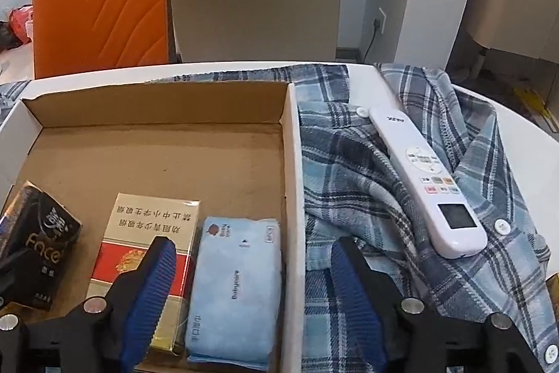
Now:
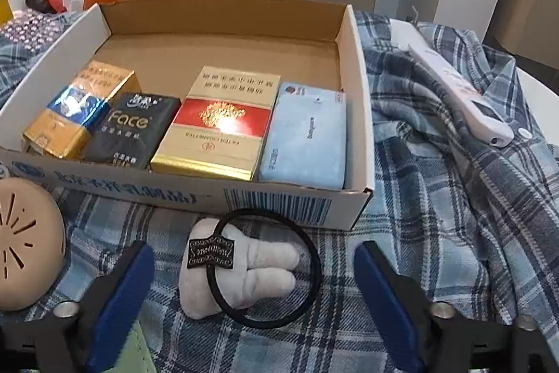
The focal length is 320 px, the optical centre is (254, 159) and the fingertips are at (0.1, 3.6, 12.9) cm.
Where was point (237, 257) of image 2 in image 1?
out of view
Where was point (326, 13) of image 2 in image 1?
[265, 93]
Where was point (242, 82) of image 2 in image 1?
[157, 218]
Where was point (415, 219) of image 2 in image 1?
[360, 361]
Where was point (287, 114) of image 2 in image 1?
[210, 266]
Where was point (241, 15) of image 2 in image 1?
[167, 104]
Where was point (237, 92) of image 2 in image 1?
[153, 233]
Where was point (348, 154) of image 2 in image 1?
[280, 309]
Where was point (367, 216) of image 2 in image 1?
[308, 361]
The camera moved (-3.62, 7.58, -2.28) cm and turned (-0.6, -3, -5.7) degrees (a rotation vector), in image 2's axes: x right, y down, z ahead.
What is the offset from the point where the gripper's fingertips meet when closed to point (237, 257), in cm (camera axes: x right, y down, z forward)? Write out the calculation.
Match in image 1: out of view, so can't triangulate
Estimated depth ~ 12.8 cm
Right of the camera ~ -0.7 cm
Down from the camera ~ 4.1 cm
Offset = (right, down, depth) - fingertips = (-0.7, 4.1, 12.8) - (0.1, 3.6, 12.9) = (-0.8, 0.5, -0.1) cm
Between the fingers? yes
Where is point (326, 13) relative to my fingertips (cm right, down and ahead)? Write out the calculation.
Match in image 1: (265, 93)
Lens distortion: too large to triangulate
Estimated depth ~ 24.3 cm
Right of the camera ~ 6.0 cm
Down from the camera ~ -12.2 cm
Offset = (right, down, depth) - fingertips = (6.0, -12.2, 24.3) - (0.1, 3.6, 12.9) = (5.9, -15.8, 11.4) cm
Between the fingers? no
